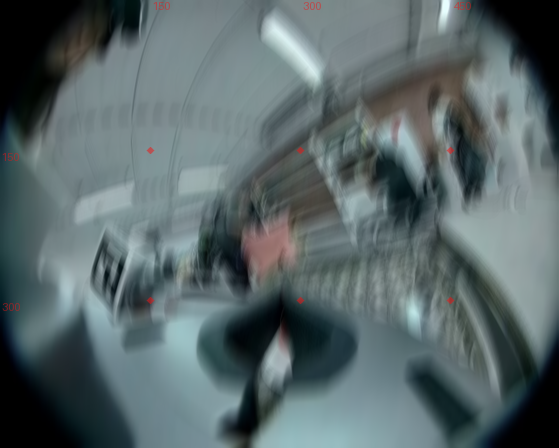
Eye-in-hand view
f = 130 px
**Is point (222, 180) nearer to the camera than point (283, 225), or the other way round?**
Should be point (283, 225).

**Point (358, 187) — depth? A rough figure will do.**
201 centimetres, roughly.

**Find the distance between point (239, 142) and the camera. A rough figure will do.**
Point (239, 142) sits about 268 centimetres away.

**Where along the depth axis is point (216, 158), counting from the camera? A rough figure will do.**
287 centimetres from the camera.

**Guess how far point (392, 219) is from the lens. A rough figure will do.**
Somewhere near 193 centimetres.

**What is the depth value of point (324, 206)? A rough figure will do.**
308 centimetres, roughly.

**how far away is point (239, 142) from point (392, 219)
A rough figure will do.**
roughly 352 centimetres

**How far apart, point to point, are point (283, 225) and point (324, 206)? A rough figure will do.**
It comes to 189 centimetres.

